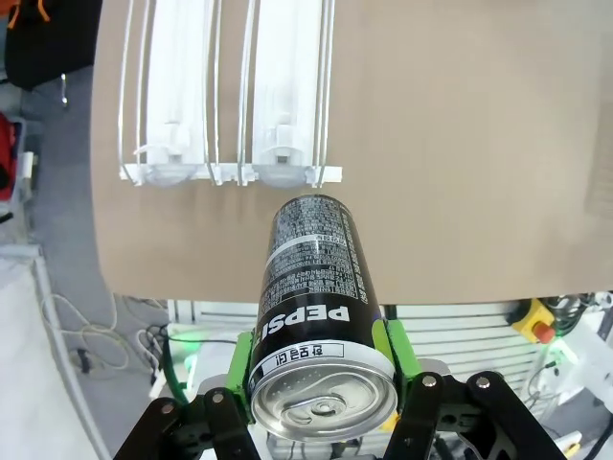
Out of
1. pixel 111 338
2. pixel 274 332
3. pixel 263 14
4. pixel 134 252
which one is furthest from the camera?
pixel 111 338

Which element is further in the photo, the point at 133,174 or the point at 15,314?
the point at 15,314

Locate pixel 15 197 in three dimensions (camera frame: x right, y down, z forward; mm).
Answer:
(-1206, -203, 1026)

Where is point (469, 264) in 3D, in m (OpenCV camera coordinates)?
(0.215, 0.022, 0.443)

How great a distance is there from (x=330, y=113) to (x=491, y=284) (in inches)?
13.01

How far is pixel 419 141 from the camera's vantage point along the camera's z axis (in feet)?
1.237

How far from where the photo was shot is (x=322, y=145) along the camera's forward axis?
36.6cm

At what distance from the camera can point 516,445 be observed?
7.0 centimetres

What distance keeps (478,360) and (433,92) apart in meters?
0.602

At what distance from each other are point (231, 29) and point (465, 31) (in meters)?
0.274

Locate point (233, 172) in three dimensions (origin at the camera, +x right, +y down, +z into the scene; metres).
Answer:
(-0.086, -0.081, 0.360)

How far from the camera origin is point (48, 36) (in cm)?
62.4

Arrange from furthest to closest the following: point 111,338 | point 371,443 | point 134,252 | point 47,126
point 111,338
point 47,126
point 371,443
point 134,252

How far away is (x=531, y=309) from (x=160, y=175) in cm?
70.6

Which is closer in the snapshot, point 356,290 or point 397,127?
point 356,290

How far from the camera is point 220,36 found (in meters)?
0.310

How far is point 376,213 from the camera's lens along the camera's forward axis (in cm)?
40.3

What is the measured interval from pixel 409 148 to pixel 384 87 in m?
0.075

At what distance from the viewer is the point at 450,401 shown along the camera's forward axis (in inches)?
3.83

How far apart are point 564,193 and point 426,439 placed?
0.510 m

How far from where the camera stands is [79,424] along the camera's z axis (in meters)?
1.522

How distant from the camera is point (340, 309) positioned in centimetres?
12.5

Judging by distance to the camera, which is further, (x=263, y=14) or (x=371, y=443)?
(x=371, y=443)
